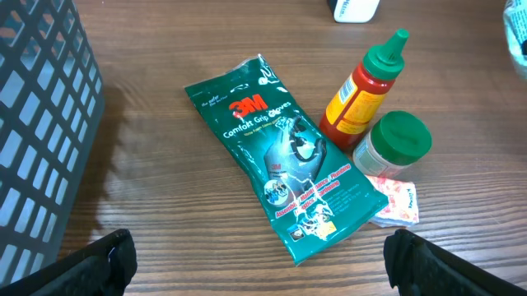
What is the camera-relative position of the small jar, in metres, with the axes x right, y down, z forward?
0.153, -0.006, 0.308
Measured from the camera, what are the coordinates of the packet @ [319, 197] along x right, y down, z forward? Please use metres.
0.066, 0.059, 0.322
